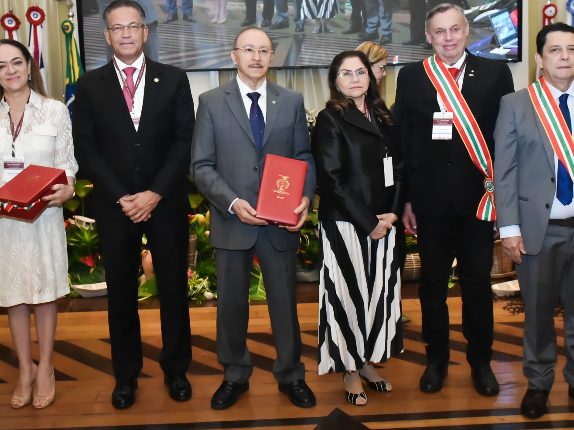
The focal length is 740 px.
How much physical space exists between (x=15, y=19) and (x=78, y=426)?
5227mm

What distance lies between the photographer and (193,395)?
322 centimetres

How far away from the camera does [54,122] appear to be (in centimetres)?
306

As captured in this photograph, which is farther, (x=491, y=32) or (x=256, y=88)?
(x=491, y=32)

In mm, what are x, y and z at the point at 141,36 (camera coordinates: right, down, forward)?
(-589, -724, 2990)

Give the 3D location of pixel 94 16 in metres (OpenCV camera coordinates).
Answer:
(-1.89, -1.95, 7.27)

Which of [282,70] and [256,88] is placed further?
[282,70]

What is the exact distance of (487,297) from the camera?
3.03 metres

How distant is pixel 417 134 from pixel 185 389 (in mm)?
1438

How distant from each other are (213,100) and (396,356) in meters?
1.50

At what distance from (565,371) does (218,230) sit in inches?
58.9

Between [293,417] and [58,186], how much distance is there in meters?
1.29

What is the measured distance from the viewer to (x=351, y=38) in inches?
284

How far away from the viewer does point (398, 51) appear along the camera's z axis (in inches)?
283

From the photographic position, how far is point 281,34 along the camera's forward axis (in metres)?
7.25

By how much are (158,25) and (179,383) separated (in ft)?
16.3

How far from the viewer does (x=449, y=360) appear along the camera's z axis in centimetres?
340

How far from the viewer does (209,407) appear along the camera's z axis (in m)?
3.09

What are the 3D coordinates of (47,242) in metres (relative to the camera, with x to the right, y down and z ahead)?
(-0.97, 0.11, 3.10)

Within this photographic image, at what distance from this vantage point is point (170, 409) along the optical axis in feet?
10.2

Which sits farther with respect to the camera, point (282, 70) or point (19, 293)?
point (282, 70)
